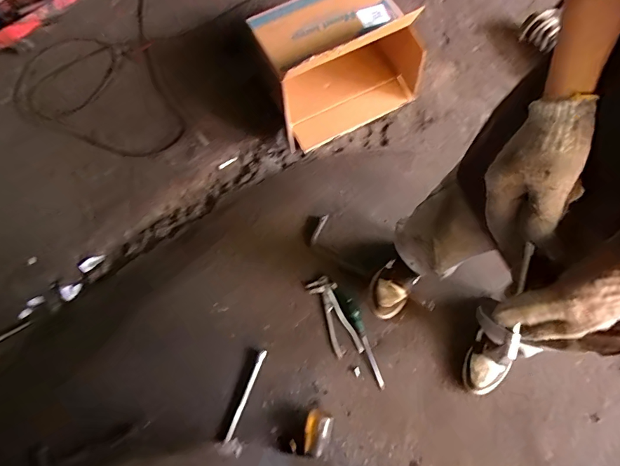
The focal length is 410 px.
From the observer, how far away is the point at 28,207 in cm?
158.2

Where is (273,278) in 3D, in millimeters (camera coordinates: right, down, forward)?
(-113, 142, 1275)

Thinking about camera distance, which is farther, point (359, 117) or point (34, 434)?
point (359, 117)

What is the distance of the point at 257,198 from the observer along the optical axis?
1.436 metres

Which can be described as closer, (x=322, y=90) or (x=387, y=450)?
(x=387, y=450)

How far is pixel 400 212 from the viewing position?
51.75 inches

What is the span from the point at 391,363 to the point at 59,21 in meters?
1.836

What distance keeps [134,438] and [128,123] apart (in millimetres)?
1122

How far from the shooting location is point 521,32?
1550mm

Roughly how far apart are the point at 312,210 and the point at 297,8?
0.713 metres

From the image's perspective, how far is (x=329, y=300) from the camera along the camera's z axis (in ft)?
4.034

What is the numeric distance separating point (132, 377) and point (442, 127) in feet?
4.297

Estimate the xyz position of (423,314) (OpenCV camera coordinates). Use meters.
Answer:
(0.327, 0.234, 1.196)

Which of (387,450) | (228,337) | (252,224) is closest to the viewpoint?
(387,450)

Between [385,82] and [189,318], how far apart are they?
1114 mm

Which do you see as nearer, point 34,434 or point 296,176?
point 34,434

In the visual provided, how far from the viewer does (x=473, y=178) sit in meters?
0.655

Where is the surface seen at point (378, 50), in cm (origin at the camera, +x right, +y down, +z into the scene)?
(26.3, -70.0, 159.3)

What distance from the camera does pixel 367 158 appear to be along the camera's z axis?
1457 mm

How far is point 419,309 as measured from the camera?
1.201 metres

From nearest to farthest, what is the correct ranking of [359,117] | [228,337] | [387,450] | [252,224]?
[387,450] → [228,337] → [252,224] → [359,117]

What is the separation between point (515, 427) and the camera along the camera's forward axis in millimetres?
1101

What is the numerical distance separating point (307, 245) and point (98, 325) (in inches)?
26.68
